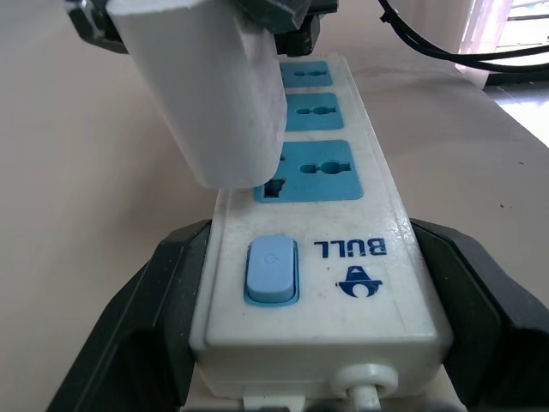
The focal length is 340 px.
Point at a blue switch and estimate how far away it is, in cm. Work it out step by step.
Pixel: (272, 271)
Opposite edges: (245, 269), (297, 269)
Size in the image = 297 - 245 = 52 px
Real size ~ 1.2 cm
Depth = focal length * real size / size in the image = 340 * 1.2 / 52 = 7.8 cm
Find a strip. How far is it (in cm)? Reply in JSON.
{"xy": [343, 284], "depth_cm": 8.0}
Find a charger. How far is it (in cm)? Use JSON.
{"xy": [206, 94], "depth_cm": 7.0}
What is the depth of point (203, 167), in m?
0.086
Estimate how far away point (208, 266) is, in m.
0.088
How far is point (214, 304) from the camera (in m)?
0.078
